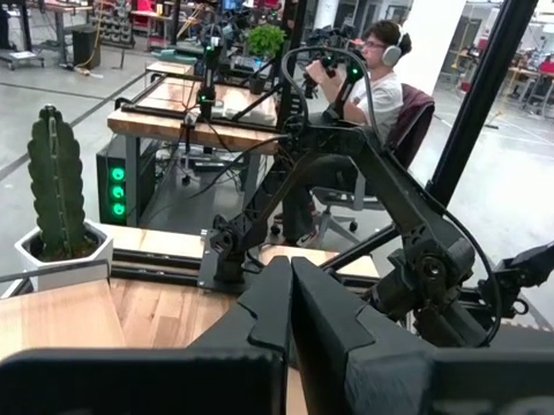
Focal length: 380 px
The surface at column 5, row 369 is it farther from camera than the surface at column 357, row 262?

no

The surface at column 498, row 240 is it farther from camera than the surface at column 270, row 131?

yes

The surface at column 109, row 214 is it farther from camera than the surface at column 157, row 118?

yes

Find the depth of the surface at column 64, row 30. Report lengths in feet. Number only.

18

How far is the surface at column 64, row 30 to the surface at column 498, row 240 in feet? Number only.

21

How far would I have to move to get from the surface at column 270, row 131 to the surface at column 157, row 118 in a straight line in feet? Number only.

2

